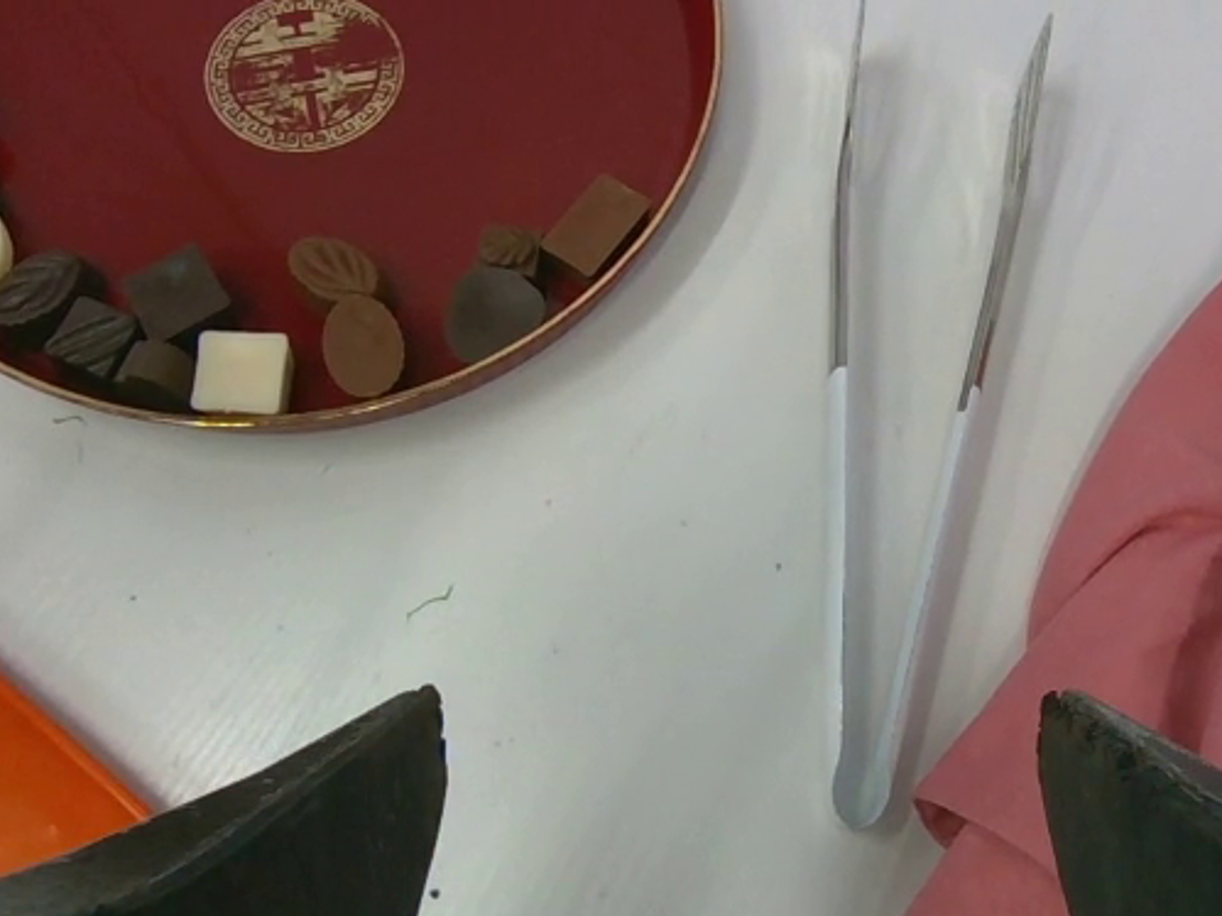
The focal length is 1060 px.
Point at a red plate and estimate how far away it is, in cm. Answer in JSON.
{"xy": [446, 116], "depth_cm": 37.9}
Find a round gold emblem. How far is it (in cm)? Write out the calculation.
Location: (302, 62)
Opposite edges: (206, 75), (400, 75)
Span in pixels = 400 - 206 = 194 px
True span ≈ 6.8 cm
Depth = focal length * true span / span in pixels = 1060 * 6.8 / 194 = 37.2 cm
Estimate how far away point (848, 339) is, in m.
0.369
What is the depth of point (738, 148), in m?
0.388
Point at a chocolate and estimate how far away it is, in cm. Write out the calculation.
Location: (361, 331)
Opposite edges: (324, 347), (405, 347)
Span in pixels = 405 - 324 = 81 px
True span ≈ 2.5 cm
Depth = focal length * true span / span in pixels = 1060 * 2.5 / 81 = 32.7 cm
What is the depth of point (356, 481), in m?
0.344
